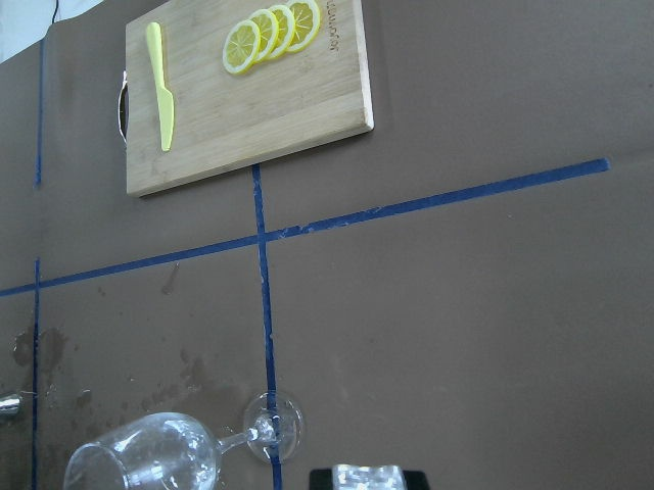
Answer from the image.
- What's the z-distance of the spot at (112, 354) from the camera?
(A) 2.303m
(B) 1.167m
(C) 4.546m
(D) 0.591m
- D
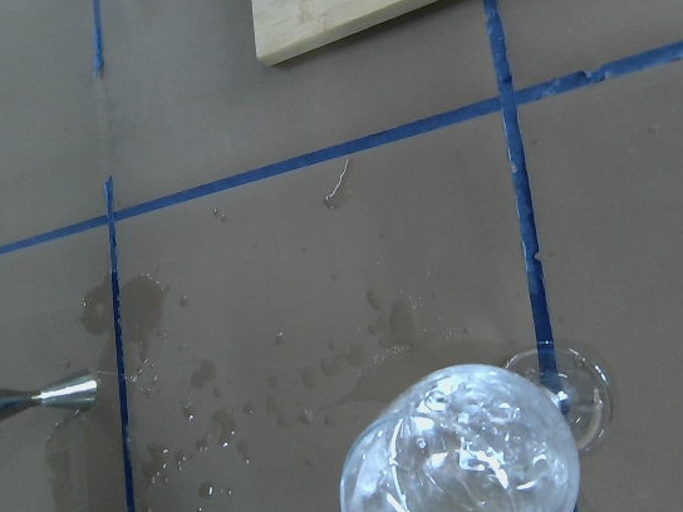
- What's the z-distance of the spot at (64, 52) from the camera?
(A) 0.437m
(B) 0.301m
(C) 0.208m
(D) 0.633m
- D
